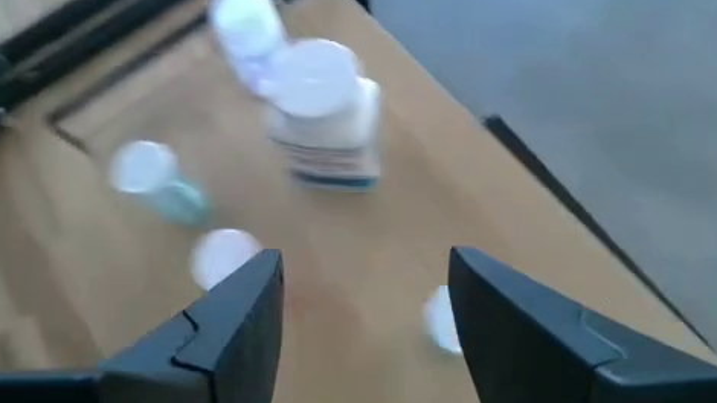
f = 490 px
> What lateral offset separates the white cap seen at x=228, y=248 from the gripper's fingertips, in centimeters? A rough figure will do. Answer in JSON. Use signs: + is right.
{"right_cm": -5}
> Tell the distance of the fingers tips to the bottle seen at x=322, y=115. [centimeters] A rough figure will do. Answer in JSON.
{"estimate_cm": 10}
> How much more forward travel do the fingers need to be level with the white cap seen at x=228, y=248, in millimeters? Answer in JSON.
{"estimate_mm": 85}
